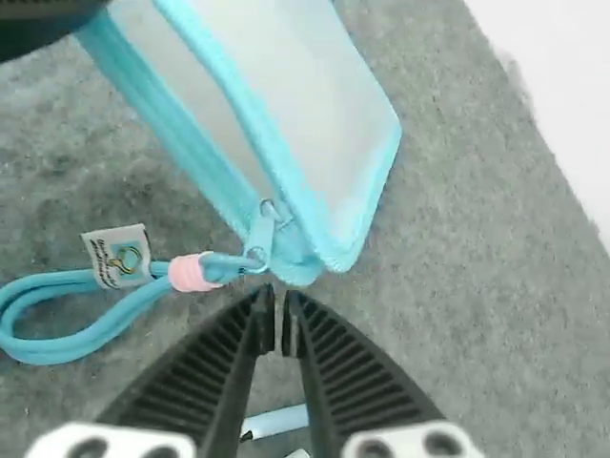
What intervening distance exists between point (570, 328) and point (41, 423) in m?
0.36

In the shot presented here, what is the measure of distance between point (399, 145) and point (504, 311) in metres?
0.14

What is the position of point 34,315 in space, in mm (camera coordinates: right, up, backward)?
(-127, -39, -196)

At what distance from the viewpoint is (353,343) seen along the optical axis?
0.11 m

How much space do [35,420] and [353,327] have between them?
160 millimetres

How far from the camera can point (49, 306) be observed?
19.9 centimetres

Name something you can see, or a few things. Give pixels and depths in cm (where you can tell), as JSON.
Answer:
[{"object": "metal zip slider", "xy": [268, 216]}, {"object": "pink bead", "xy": [189, 271]}, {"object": "pale-blue pen", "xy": [275, 421], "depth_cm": 22.4}, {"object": "small printed tag", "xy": [117, 256]}]

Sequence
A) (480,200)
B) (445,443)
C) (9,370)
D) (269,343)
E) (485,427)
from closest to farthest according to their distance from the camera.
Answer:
(445,443), (269,343), (9,370), (485,427), (480,200)

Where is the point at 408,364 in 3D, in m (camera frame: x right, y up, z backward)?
(0.060, -0.085, -0.271)

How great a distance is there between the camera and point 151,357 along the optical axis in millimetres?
211

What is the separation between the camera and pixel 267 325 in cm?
12.1

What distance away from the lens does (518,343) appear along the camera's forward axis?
1.030 feet

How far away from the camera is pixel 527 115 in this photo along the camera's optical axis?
388 millimetres

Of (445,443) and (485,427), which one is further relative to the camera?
(485,427)

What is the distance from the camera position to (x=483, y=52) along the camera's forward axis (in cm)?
38.7

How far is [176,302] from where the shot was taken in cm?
22.3

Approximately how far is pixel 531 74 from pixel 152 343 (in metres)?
0.40

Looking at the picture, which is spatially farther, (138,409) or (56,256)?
(56,256)
